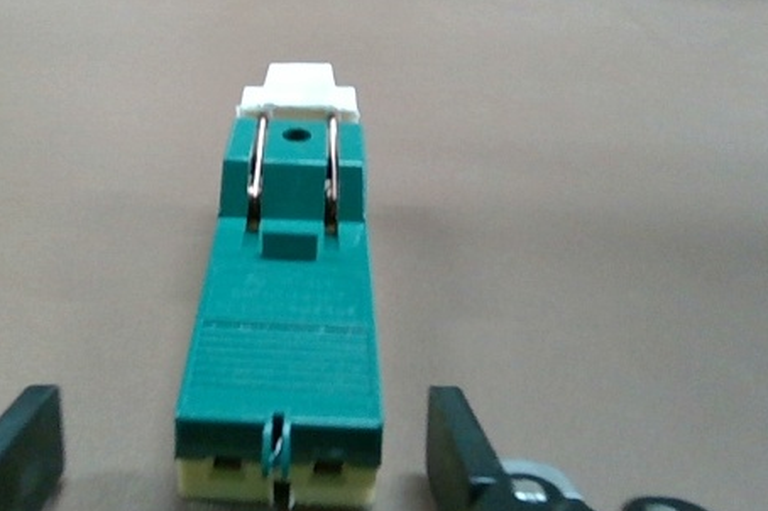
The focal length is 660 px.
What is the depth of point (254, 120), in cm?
20.8
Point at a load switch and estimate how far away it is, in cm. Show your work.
Location: (281, 315)
Edge pixels: (202, 286), (373, 286)
Apparent span = 373 − 202 = 171 px
Actual span ≈ 4.3 cm
Distance = focal length × actual span / apparent span = 660 × 4.3 / 171 = 16.6 cm
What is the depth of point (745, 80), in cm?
37.5
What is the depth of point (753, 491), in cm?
15.3
